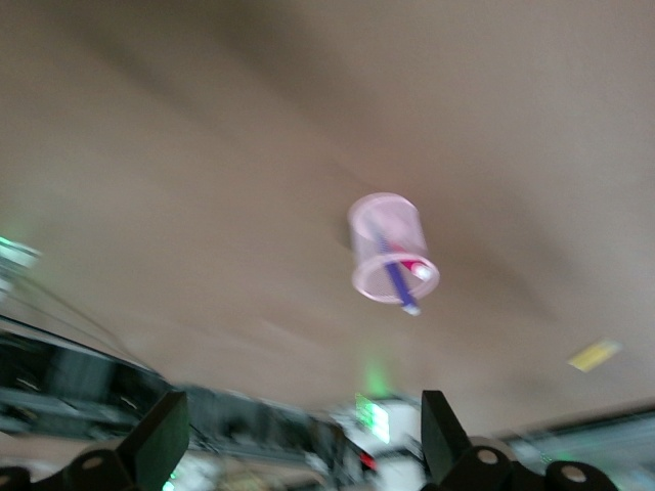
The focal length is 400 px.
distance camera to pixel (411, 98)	37.5 cm
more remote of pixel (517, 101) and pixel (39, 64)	Pixel (517, 101)
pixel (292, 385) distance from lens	94.2 cm
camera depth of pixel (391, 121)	39.3 cm
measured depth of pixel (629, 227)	54.7 cm
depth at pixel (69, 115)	36.7 cm
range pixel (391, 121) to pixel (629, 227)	40.0 cm
